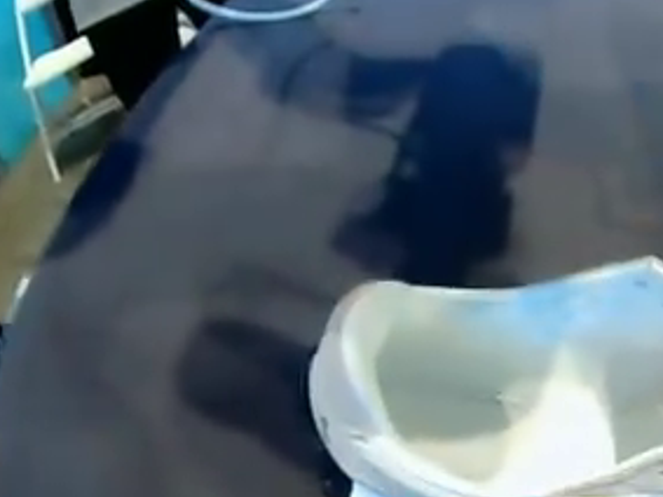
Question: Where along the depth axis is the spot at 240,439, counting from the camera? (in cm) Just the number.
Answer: 25

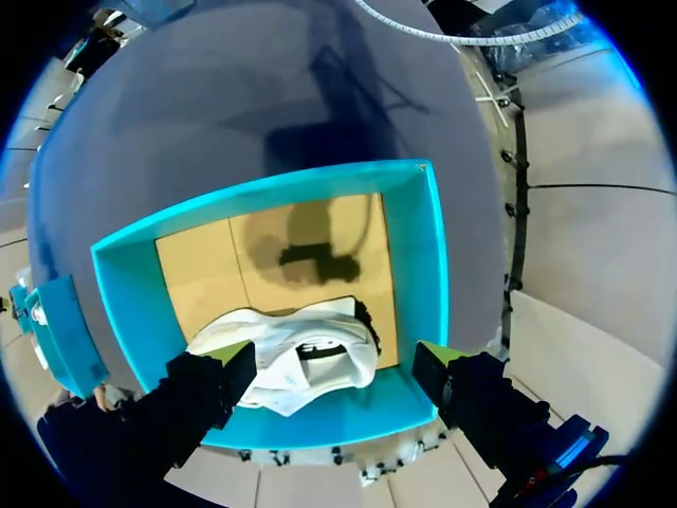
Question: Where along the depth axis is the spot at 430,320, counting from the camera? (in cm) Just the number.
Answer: 21

